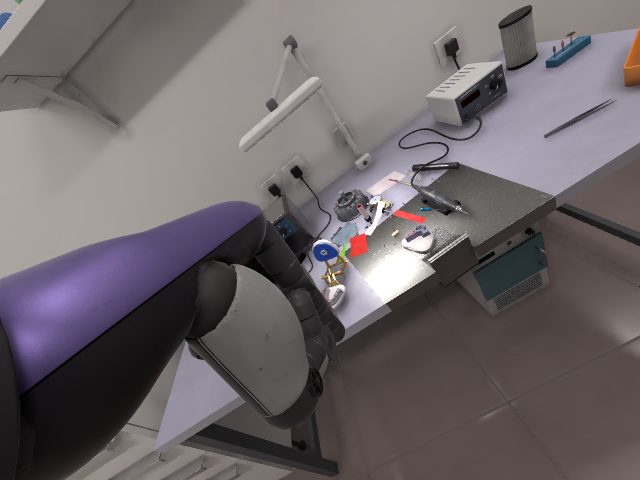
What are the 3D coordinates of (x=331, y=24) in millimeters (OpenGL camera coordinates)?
(35, 652, -763)

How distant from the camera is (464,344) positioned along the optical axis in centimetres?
109.3

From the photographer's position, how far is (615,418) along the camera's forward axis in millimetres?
741

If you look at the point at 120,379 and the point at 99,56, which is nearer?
the point at 120,379

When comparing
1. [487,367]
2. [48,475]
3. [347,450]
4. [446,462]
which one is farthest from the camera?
[347,450]

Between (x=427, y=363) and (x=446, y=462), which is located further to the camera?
(x=427, y=363)

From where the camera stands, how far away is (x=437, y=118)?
0.81m

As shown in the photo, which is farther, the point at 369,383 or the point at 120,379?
the point at 369,383

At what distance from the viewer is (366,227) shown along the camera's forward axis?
689mm

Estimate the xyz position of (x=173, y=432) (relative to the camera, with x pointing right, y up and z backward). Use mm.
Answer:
(-362, -476, -624)

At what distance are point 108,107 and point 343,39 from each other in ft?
2.46

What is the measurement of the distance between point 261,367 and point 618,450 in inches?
45.76

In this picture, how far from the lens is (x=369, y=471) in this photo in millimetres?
1005

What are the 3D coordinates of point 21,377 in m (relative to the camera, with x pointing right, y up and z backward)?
(-0.072, -0.033, -0.061)

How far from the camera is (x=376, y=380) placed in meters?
1.22

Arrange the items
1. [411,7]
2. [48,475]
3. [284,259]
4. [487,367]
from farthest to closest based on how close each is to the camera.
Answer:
[487,367] > [411,7] > [284,259] > [48,475]

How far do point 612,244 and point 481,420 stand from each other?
0.87 m

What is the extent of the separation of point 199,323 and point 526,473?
3.830 ft

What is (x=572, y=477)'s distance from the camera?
71.9cm

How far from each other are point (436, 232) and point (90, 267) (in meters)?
0.56

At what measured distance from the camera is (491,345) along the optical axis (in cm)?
103.3

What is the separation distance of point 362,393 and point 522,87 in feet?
4.32

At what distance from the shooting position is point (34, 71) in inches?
23.76
